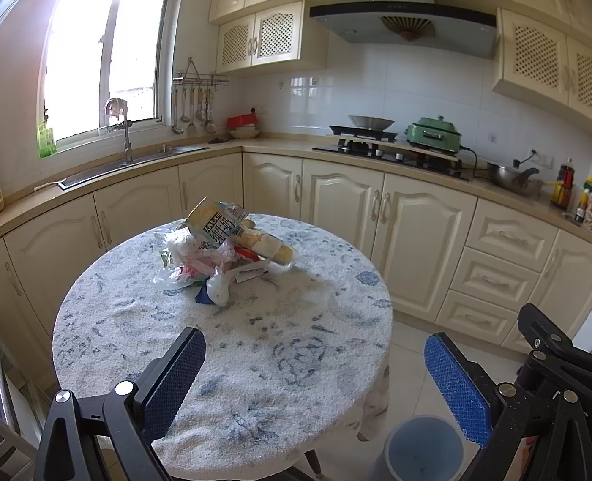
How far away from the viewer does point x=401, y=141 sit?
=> Roughly 1412 mm from the viewpoint.
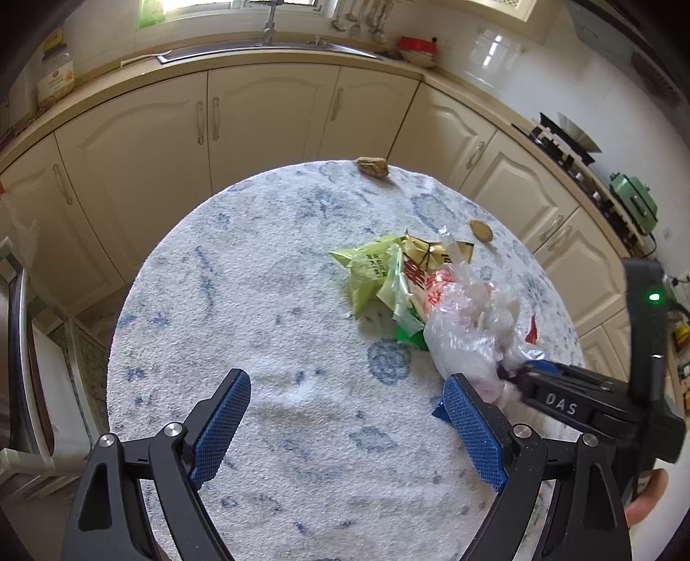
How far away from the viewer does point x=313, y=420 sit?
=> Roughly 174 mm from the viewpoint.
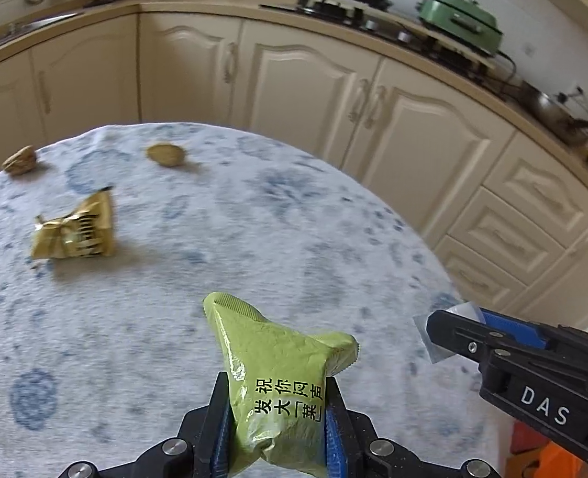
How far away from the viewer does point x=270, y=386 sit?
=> Roughly 90 mm from the viewpoint.
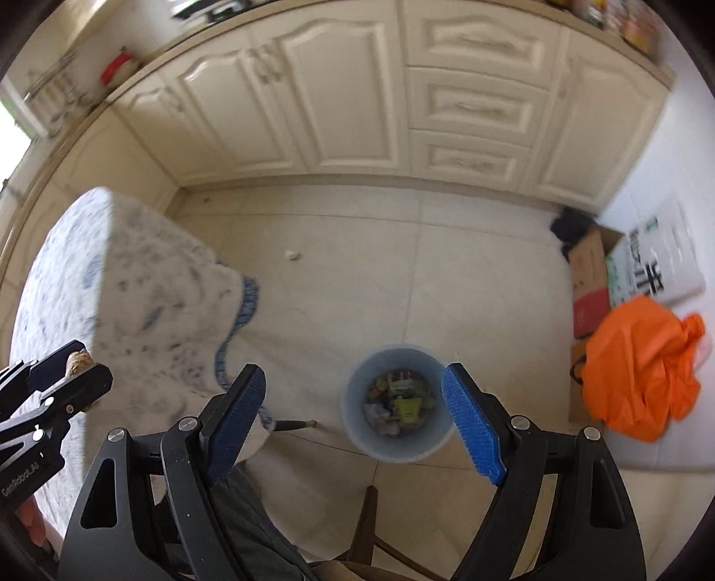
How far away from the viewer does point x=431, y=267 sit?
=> Roughly 861 mm from the viewpoint.
